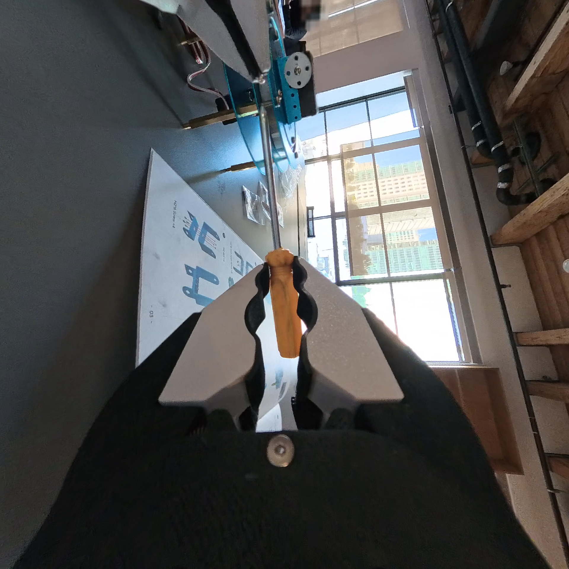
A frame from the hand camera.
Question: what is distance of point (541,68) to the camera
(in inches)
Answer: 86.6 in

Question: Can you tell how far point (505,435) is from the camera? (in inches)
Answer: 97.1 in

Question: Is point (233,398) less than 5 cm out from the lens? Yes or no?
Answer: no

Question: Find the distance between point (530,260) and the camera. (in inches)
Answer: 111.5 in

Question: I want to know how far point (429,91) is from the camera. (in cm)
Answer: 390.2 cm

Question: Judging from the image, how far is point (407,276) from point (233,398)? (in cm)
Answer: 389.6 cm

